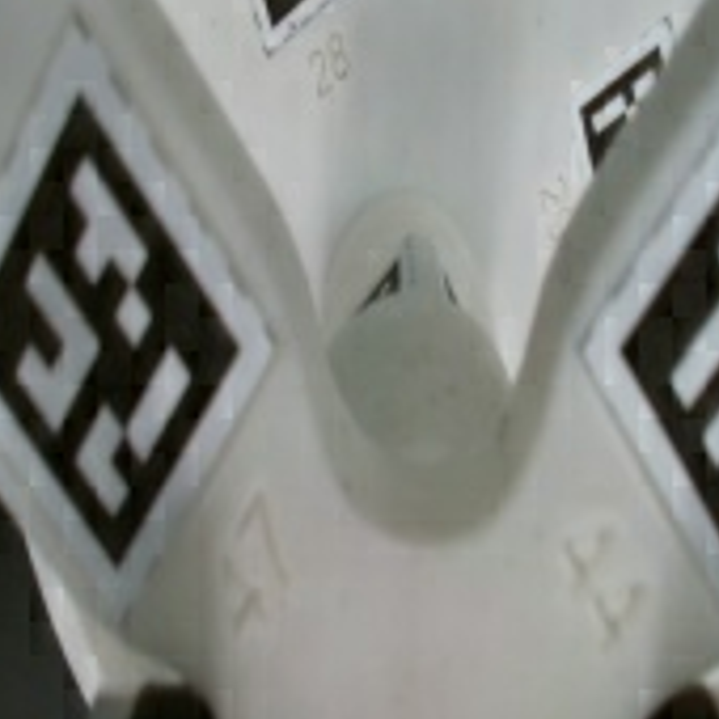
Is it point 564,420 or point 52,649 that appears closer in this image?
point 564,420

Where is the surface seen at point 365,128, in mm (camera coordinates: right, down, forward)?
(1, -27, 138)

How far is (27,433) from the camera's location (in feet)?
0.18

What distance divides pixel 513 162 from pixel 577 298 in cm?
9.0

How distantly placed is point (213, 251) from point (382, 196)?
90 millimetres

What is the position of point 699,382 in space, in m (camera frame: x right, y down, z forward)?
(0.027, 0.001, 0.052)

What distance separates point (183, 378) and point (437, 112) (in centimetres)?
9.3

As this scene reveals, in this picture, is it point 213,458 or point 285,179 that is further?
point 285,179

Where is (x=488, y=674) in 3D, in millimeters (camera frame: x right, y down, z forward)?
(11, 16, 59)

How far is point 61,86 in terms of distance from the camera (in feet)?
0.16

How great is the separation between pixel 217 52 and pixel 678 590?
0.11 metres

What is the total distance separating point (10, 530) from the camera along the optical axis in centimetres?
19.2

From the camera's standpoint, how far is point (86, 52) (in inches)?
1.94

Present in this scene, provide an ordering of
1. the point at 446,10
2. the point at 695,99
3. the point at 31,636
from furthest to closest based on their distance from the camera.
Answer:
the point at 31,636, the point at 446,10, the point at 695,99

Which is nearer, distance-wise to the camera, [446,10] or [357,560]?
[357,560]

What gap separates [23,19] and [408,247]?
0.09m

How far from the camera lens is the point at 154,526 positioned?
0.06 m

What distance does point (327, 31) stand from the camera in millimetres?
136

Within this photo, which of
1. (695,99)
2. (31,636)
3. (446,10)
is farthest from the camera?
(31,636)

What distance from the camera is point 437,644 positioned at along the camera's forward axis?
0.06 m

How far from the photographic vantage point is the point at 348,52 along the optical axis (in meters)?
0.14

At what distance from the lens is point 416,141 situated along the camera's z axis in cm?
13.8
